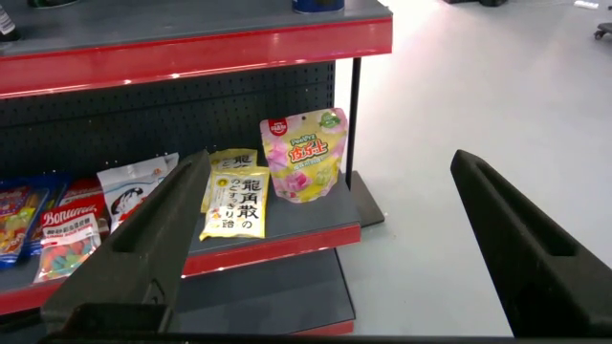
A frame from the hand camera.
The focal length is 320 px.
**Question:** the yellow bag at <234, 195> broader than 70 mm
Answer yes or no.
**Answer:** Yes.

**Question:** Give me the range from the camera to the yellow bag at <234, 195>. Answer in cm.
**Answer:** Roughly 69.3 cm.

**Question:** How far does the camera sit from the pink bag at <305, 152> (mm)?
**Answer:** Roughly 631 mm.

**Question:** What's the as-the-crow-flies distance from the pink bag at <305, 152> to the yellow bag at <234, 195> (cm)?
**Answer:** Roughly 19.0 cm.

